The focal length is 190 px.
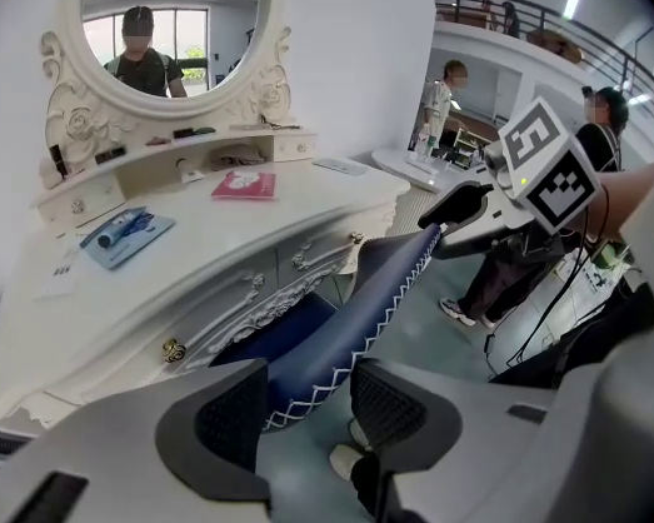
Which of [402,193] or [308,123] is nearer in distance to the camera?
[402,193]

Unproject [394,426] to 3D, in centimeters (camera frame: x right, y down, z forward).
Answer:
(2.8, 6.3, 5.7)

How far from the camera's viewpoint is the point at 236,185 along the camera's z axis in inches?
11.34

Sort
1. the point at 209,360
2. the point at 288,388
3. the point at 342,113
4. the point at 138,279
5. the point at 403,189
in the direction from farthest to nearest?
the point at 342,113, the point at 403,189, the point at 209,360, the point at 138,279, the point at 288,388

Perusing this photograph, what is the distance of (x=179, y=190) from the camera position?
0.970ft

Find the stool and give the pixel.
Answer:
(343, 315)

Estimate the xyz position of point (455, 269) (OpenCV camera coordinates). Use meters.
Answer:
(1.166, 0.064, 1.546)

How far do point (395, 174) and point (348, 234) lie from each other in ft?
1.539

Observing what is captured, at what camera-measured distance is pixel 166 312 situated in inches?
6.22

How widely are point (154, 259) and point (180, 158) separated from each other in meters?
0.361

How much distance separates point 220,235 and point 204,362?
218 mm

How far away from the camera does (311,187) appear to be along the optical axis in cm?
38.1

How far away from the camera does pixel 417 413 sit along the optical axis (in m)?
0.048

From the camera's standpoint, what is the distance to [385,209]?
48.0 cm

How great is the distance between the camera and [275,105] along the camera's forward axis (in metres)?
0.470

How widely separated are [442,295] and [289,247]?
1.371 m

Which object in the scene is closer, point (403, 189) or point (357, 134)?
point (403, 189)

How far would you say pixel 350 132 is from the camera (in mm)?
821
